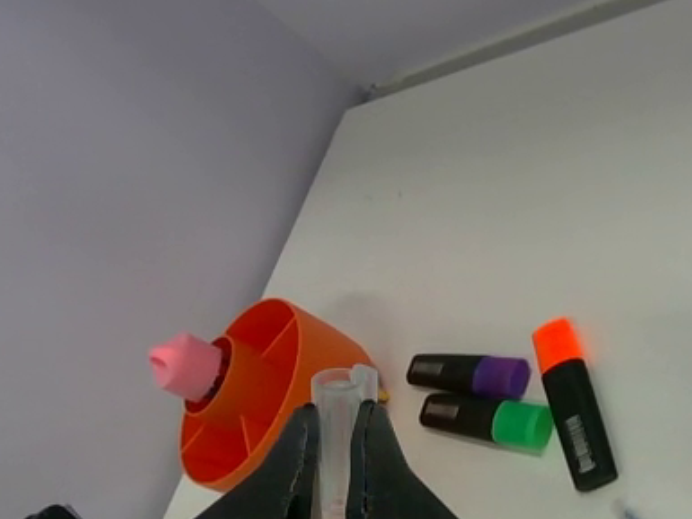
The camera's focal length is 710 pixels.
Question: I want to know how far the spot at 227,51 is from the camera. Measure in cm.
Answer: 79.1 cm

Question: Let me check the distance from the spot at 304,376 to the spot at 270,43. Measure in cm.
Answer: 48.2 cm

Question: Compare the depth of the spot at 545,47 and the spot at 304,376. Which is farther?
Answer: the spot at 545,47

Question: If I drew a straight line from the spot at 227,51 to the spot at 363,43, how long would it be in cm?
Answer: 14.8 cm

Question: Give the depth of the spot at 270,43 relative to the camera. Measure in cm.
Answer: 82.1 cm

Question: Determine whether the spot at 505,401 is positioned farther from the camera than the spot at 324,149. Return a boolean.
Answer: false

